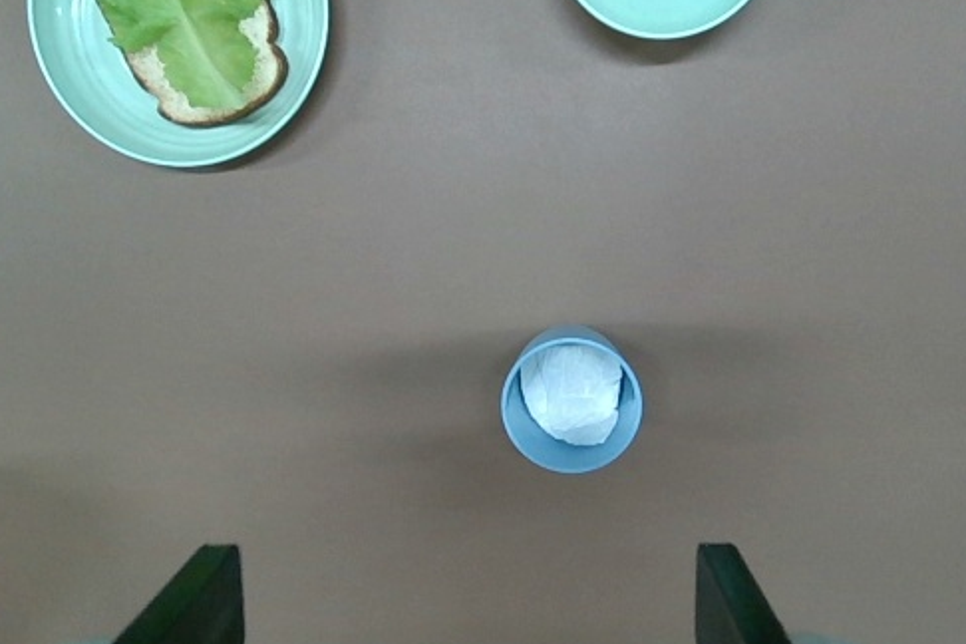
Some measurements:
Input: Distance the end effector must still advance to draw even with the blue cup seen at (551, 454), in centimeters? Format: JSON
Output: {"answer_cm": 30.0}
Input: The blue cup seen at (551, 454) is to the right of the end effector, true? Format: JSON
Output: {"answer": true}
